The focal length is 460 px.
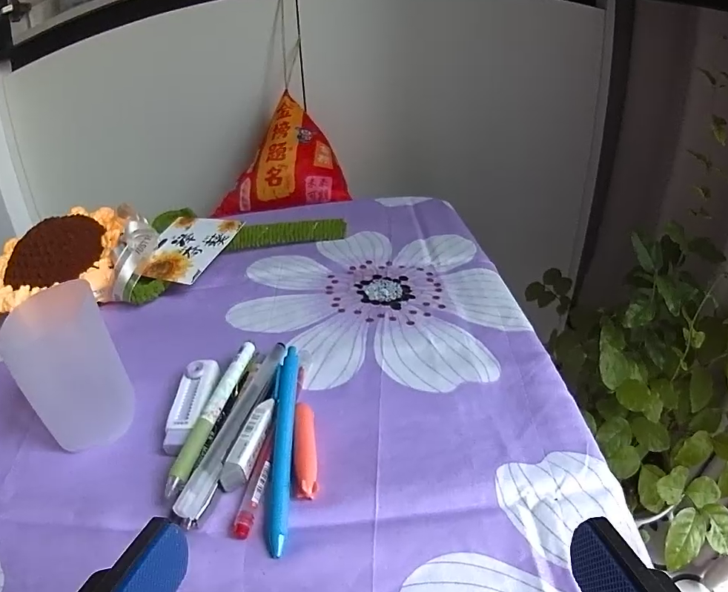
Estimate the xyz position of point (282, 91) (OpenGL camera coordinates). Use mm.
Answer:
(-129, 332, -675)

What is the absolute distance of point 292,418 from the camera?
0.259m

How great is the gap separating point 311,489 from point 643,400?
374mm

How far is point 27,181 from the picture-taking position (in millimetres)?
662

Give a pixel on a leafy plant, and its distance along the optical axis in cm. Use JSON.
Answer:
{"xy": [702, 386], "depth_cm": 45.2}

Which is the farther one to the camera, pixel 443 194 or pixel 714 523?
pixel 443 194

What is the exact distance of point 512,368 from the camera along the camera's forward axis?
1.006 ft

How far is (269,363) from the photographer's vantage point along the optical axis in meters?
0.307

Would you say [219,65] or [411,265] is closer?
[411,265]

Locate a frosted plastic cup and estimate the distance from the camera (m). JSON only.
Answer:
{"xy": [60, 366], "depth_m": 0.226}

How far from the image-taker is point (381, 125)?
725 millimetres

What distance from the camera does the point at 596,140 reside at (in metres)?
0.765

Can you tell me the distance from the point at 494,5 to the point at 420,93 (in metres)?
0.204

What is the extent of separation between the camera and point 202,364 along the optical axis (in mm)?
302

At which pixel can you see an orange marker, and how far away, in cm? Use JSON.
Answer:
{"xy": [304, 450], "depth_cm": 24.2}

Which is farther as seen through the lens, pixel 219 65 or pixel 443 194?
pixel 443 194

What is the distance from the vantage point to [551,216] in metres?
0.848

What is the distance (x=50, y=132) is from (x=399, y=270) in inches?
26.59

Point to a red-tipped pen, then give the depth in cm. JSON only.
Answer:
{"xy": [252, 500], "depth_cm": 22.0}

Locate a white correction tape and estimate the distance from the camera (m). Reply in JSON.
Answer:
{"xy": [190, 403], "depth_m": 0.276}

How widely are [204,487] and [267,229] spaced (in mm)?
305

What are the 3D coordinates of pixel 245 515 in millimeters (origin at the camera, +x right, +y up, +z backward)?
(-63, -111, -212)
